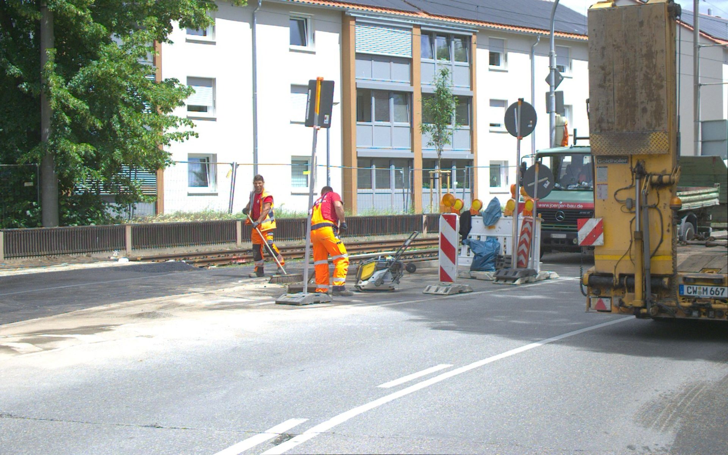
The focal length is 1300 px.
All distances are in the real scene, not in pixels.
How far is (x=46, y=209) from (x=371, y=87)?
22.7m

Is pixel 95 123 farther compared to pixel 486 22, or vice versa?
pixel 486 22

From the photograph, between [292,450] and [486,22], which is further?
[486,22]

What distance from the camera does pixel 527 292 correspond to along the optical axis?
1966 cm

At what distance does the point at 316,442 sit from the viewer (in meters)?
8.13

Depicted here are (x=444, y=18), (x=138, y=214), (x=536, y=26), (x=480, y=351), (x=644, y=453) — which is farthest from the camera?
(x=536, y=26)

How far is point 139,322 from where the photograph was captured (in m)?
14.6

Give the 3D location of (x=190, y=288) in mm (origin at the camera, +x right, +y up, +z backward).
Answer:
(-2543, -967, -19334)

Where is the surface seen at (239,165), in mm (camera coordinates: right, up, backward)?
(-4260, 1982, -45390)

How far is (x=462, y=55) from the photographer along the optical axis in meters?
53.0

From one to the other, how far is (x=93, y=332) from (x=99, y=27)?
17.7 meters

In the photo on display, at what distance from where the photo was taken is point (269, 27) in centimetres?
4627

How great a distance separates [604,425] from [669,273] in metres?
4.39

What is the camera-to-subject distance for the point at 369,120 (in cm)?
4919

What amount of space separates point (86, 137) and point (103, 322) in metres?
16.6

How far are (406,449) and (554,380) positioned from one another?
10.2ft

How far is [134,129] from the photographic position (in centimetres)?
3132

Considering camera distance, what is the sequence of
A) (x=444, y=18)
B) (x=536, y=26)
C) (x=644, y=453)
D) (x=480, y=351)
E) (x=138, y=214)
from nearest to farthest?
(x=644, y=453)
(x=480, y=351)
(x=138, y=214)
(x=444, y=18)
(x=536, y=26)

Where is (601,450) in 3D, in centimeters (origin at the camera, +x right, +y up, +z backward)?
(148, -139, -799)

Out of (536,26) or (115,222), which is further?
(536,26)

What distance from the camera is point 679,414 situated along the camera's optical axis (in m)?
9.26

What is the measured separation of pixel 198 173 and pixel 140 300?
27072mm

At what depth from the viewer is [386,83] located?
4974cm
